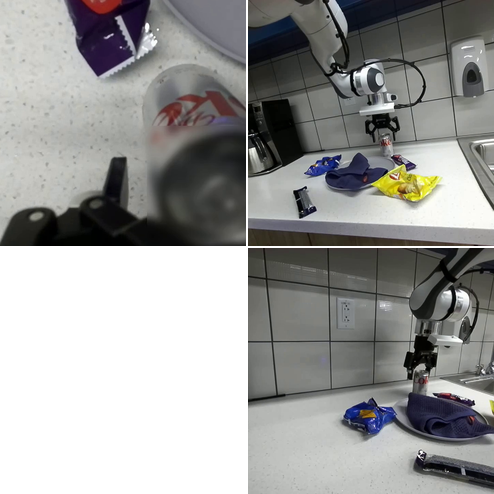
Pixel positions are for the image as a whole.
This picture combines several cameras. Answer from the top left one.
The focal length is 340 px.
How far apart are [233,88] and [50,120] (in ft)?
0.40

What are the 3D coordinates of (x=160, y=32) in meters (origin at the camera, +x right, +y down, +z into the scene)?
(0.023, -0.055, 0.205)

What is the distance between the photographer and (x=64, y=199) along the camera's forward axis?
0.832 ft

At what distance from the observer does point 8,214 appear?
26.0 centimetres

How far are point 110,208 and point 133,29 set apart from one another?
10.4 cm

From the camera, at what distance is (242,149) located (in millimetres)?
122

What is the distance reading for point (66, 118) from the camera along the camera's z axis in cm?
22.9

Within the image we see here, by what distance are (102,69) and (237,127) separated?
9.5cm

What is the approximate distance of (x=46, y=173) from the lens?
0.24 meters

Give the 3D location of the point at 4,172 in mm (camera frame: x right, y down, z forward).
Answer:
(-83, 35, 246)

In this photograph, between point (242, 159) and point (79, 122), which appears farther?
point (79, 122)

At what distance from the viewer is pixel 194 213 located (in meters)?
0.13

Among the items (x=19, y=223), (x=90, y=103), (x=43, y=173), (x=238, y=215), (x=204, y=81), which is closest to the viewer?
(x=19, y=223)

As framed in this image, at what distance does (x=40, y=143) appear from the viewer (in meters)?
0.24

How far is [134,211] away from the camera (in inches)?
10.11

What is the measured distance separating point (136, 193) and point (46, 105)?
90mm

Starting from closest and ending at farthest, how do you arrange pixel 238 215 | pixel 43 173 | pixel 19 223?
pixel 19 223, pixel 238 215, pixel 43 173

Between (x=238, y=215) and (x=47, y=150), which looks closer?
(x=238, y=215)

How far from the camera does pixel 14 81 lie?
220 mm

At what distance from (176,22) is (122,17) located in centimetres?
4.3

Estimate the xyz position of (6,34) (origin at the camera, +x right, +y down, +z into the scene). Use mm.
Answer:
(-69, -52, 209)

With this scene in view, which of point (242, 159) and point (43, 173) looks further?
point (43, 173)

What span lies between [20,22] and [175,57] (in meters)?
0.09
